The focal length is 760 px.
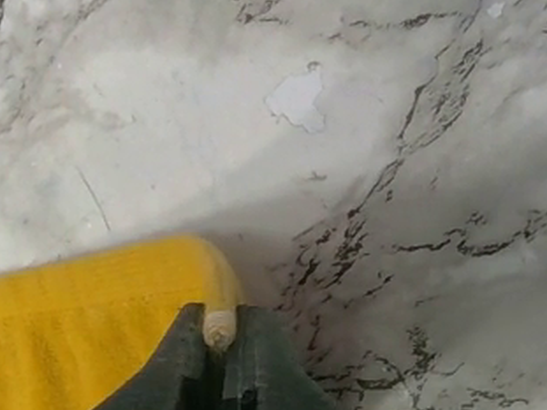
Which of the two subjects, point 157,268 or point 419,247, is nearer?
point 419,247

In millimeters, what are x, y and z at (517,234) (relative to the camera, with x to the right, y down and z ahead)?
(52, 6, 162)

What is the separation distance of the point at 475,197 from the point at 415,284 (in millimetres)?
24

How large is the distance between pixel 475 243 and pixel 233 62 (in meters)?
0.072

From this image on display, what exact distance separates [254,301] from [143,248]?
0.034 meters

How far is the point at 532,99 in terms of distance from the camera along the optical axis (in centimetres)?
15.6

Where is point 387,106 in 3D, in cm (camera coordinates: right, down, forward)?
(2.5, -2.2, 17.0)

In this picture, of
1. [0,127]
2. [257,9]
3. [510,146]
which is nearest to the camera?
[510,146]

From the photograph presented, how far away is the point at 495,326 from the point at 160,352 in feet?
0.276

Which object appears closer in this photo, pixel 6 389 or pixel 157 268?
pixel 157 268

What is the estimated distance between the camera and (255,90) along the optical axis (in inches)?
7.28

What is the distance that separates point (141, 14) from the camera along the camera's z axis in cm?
19.6

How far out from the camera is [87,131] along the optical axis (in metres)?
0.210

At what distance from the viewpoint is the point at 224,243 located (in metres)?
0.195

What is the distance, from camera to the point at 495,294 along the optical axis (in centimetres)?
16.6

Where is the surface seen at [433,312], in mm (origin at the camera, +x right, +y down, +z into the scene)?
(36, 24, 173)

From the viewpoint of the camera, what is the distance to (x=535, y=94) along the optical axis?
156 mm

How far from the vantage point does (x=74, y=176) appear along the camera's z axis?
215mm

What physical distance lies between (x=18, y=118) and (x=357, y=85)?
4.13 inches

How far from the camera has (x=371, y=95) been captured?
0.172 metres

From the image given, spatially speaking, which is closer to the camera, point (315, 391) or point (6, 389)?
point (315, 391)

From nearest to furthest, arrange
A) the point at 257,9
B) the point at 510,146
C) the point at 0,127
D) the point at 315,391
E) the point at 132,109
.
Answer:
the point at 315,391 → the point at 510,146 → the point at 257,9 → the point at 132,109 → the point at 0,127

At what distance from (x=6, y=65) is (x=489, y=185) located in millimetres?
141
